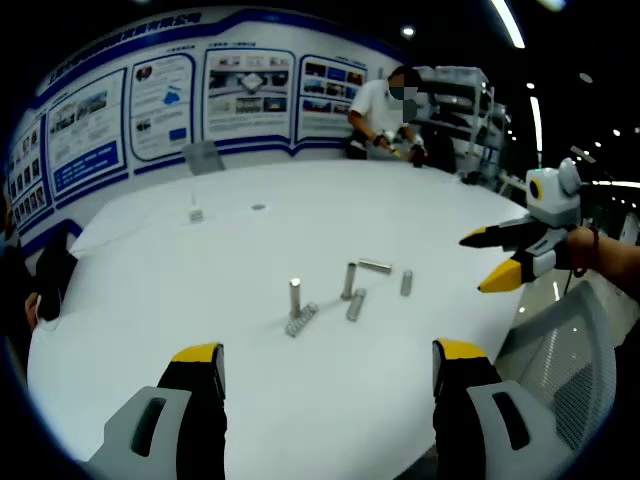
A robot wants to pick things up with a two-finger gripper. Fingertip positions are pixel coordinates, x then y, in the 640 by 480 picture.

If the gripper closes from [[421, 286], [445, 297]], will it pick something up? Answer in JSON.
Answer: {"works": false, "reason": "misses"}

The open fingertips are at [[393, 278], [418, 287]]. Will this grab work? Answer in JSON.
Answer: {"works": true}

